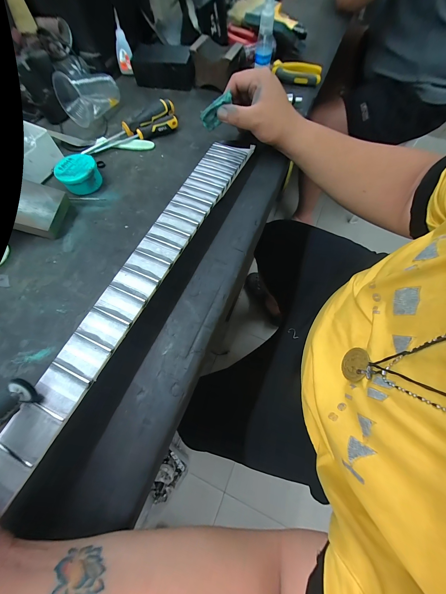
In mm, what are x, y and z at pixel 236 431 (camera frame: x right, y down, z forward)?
(31, 312, 491)

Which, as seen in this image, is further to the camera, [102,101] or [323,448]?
[102,101]

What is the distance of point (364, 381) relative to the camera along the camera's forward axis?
10.02 inches

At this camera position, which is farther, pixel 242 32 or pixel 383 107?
pixel 383 107

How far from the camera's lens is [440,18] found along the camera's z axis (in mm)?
611

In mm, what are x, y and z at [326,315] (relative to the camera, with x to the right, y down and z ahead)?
(177, 31, 365)

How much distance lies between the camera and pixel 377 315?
10.73 inches

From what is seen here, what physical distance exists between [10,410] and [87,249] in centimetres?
21.7

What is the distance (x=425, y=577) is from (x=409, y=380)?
0.418 feet

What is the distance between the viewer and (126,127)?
1.282 ft

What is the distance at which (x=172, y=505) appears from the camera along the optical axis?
74.9 centimetres

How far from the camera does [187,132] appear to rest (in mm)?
413

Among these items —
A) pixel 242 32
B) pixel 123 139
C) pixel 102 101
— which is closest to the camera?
pixel 123 139

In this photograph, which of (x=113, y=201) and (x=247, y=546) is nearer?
(x=247, y=546)

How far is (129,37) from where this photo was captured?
459 mm

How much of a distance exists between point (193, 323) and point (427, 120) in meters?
1.163

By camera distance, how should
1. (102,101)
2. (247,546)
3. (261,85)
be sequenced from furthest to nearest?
(102,101) > (261,85) > (247,546)

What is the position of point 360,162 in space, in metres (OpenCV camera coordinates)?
(0.223, -0.219, 0.345)

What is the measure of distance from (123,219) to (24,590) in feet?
1.226

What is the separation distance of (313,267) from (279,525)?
0.911m

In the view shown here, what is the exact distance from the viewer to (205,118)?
0.349 metres

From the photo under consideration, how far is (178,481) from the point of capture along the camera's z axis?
2.461 ft

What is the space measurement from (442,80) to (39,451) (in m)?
1.310
